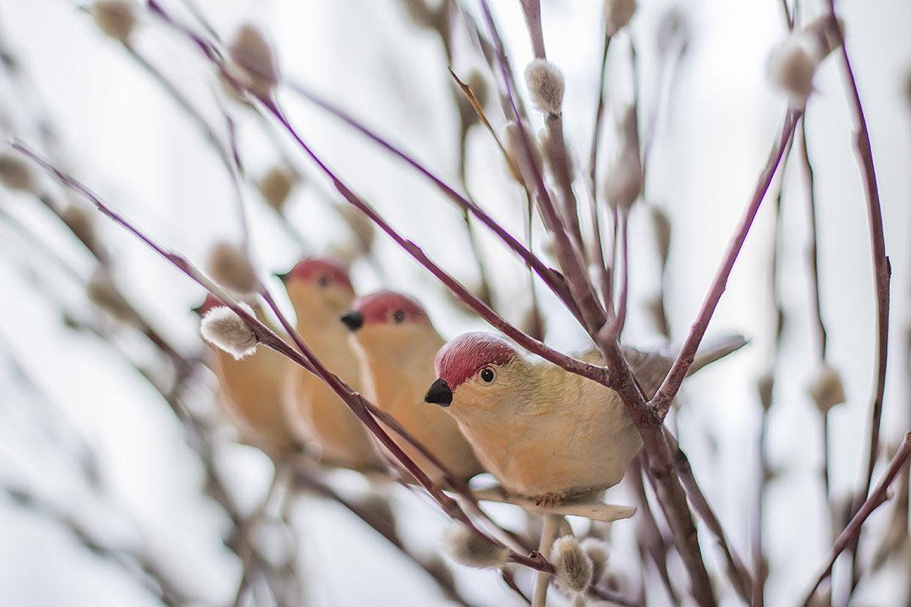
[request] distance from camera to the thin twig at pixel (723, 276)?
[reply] Roughly 0.359 meters from the viewpoint.
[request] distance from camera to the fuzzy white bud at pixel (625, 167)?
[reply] Roughly 0.364 meters from the viewpoint.
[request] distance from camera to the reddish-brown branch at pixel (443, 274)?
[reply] Roughly 0.364 meters from the viewpoint.
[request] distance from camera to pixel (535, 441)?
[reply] Roughly 0.440 meters from the viewpoint.
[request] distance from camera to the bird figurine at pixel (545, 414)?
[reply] Roughly 0.440 meters from the viewpoint.
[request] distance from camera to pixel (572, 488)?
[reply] Roughly 0.447 meters from the viewpoint.
